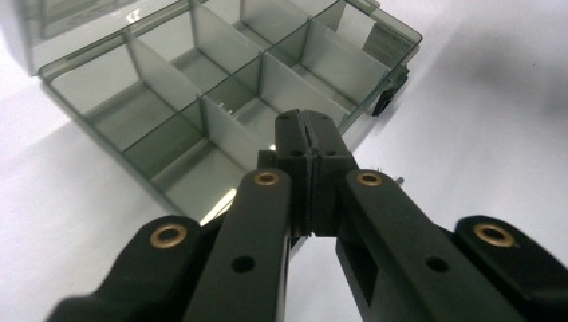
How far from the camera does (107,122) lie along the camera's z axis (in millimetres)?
179

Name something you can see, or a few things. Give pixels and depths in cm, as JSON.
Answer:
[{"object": "black latch", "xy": [387, 101], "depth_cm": 20.8}]

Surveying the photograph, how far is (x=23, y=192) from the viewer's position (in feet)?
0.503

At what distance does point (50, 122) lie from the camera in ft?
0.571

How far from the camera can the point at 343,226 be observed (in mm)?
80

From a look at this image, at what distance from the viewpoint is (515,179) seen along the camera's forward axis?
21.0 centimetres

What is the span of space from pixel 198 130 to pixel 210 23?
0.237 ft

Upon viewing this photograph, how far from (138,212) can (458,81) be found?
0.267 metres

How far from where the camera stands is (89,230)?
5.89 inches

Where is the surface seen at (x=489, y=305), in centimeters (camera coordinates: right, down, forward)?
(3.0, 2.1, 4.3)

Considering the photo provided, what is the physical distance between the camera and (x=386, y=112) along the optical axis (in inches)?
8.65

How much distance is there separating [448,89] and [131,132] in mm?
244

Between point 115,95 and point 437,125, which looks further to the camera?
point 437,125

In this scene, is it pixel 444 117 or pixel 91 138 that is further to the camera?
pixel 444 117

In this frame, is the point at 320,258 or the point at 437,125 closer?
the point at 320,258

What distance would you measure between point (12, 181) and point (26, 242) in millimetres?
36

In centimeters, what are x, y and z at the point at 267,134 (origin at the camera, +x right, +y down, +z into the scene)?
(-1.1, -1.7, 19.4)

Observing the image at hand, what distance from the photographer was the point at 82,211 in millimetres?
154
